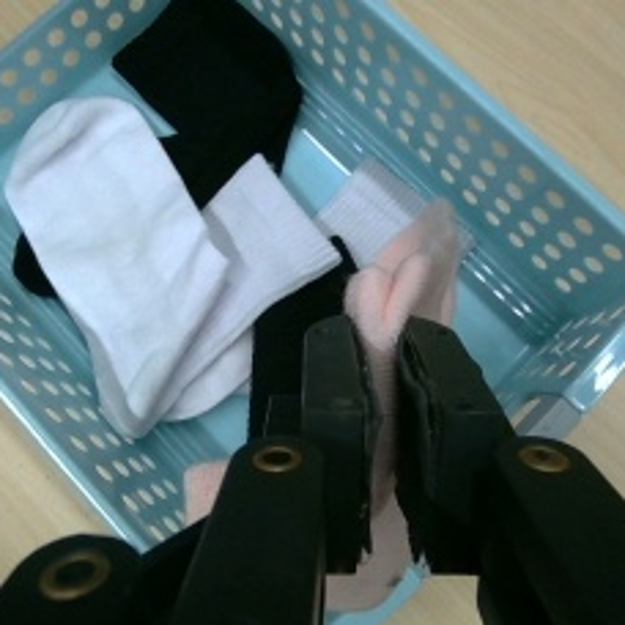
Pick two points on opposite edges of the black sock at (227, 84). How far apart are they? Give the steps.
Actual span: about 7.0 cm
Edges: (168, 119), (284, 51)
Span in pixels = sqrt((284 - 168)^2 + (119 - 51)^2) = 134 px
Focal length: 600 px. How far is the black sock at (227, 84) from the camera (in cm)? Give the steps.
Depth = focal length * actual span / span in pixels = 600 * 7.0 / 134 = 31.3 cm
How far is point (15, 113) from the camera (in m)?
0.30
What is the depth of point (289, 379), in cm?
26.8
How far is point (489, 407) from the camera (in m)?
0.08
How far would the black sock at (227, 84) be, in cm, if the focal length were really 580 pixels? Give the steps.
Depth = focal length * actual span / span in pixels = 580 * 7.0 / 134 = 30.3 cm
